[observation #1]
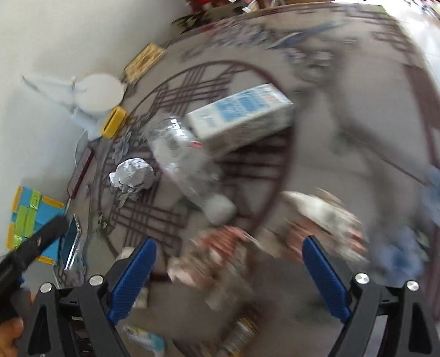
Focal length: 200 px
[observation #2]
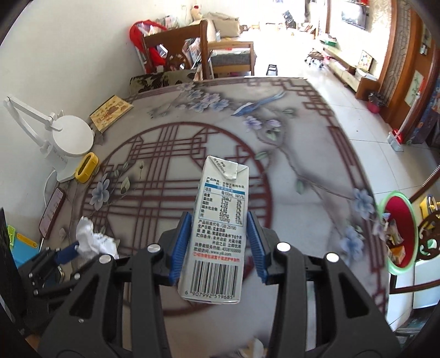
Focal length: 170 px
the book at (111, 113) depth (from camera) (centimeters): 52.4
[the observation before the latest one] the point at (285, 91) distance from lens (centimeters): 26.2
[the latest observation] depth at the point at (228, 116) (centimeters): 41.1
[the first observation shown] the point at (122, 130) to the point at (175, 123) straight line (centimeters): 27.4
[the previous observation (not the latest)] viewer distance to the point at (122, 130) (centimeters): 46.0
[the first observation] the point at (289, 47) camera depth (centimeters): 29.5
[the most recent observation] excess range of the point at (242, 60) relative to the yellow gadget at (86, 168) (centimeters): 136.2
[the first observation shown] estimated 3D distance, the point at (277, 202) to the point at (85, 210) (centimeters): 46.4
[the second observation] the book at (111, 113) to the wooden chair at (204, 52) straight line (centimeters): 56.3
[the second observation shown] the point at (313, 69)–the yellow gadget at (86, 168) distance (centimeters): 323.7
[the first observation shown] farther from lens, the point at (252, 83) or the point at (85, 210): point at (85, 210)
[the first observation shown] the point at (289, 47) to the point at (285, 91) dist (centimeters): 12.3
